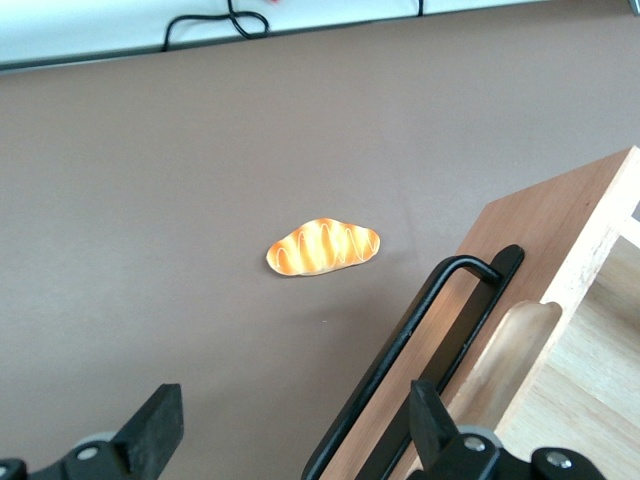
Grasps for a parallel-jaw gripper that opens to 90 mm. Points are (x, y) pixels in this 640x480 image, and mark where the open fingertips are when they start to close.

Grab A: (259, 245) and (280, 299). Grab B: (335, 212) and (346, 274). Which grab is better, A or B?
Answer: B

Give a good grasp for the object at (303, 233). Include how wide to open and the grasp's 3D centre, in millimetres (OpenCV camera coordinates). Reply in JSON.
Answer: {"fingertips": [[314, 212], [331, 280]], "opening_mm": 84, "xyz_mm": [0, 1, 471]}

